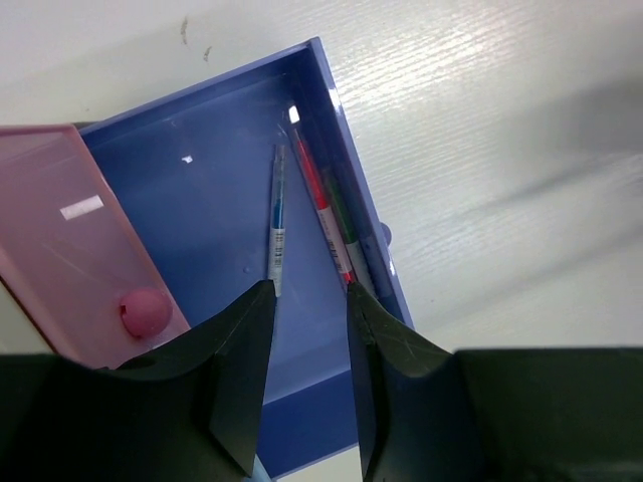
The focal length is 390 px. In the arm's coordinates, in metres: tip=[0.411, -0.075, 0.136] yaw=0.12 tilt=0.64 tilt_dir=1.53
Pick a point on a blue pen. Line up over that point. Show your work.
Blue pen: pixel (277, 228)
Where the gripper would land: (293, 225)
Error right in the image: about -0.010 m
Error up in the image: about -0.001 m
Image right, in the arm's axes = (cos(yaw), sin(yaw)) = (cos(0.12), sin(0.12)) = (0.993, 0.120)
Image up, in the arm's axes = (-sin(yaw), cos(yaw)) = (-0.120, 0.993)
Move = error right * image right + error up * image up = -0.010 * (0.993, 0.120) + (-0.001) * (-0.120, 0.993) = (-0.010, -0.002) m
New position = tip + move = (0.411, -0.075) + (-0.010, -0.002) = (0.401, -0.077) m
Length of the move = sqrt((-0.010)^2 + (-0.002)^2) = 0.010 m
Lined up before the move (within 0.02 m)? 0.010 < 0.02, so yes
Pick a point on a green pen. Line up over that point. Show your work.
Green pen: pixel (349, 235)
Where the gripper would land: (293, 225)
Error right in the image: about 0.037 m
Error up in the image: about -0.007 m
Image right, in the arm's axes = (cos(yaw), sin(yaw)) = (cos(0.12), sin(0.12)) = (0.993, 0.120)
Image up, in the arm's axes = (-sin(yaw), cos(yaw)) = (-0.120, 0.993)
Move = error right * image right + error up * image up = 0.037 * (0.993, 0.120) + (-0.007) * (-0.120, 0.993) = (0.038, -0.003) m
New position = tip + move = (0.411, -0.075) + (0.038, -0.003) = (0.449, -0.078) m
Length of the move = sqrt(0.038^2 + (-0.003)^2) = 0.038 m
Lined up before the move (within 0.02 m)? 0.038 >= 0.02, so no
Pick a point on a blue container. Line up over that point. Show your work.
Blue container: pixel (184, 160)
Where the gripper would land: (293, 225)
Error right in the image: about -0.066 m
Error up in the image: about 0.044 m
Image right, in the arm's axes = (cos(yaw), sin(yaw)) = (cos(0.12), sin(0.12)) = (0.993, 0.120)
Image up, in the arm's axes = (-sin(yaw), cos(yaw)) = (-0.120, 0.993)
Move = error right * image right + error up * image up = -0.066 * (0.993, 0.120) + 0.044 * (-0.120, 0.993) = (-0.071, 0.036) m
New position = tip + move = (0.411, -0.075) + (-0.071, 0.036) = (0.340, -0.039) m
Length of the move = sqrt((-0.071)^2 + 0.036^2) = 0.080 m
Lined up before the move (within 0.02 m)? 0.080 >= 0.02, so no
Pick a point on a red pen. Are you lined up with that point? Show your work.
Red pen: pixel (325, 211)
Where the gripper would land: (293, 225)
Error right in the image: about 0.021 m
Error up in the image: about 0.011 m
Image right, in the arm's axes = (cos(yaw), sin(yaw)) = (cos(0.12), sin(0.12)) = (0.993, 0.120)
Image up, in the arm's axes = (-sin(yaw), cos(yaw)) = (-0.120, 0.993)
Move = error right * image right + error up * image up = 0.021 * (0.993, 0.120) + 0.011 * (-0.120, 0.993) = (0.020, 0.013) m
New position = tip + move = (0.411, -0.075) + (0.020, 0.013) = (0.431, -0.062) m
Length of the move = sqrt(0.020^2 + 0.013^2) = 0.024 m
Lined up (within 0.02 m)? 0.024 >= 0.02, so no
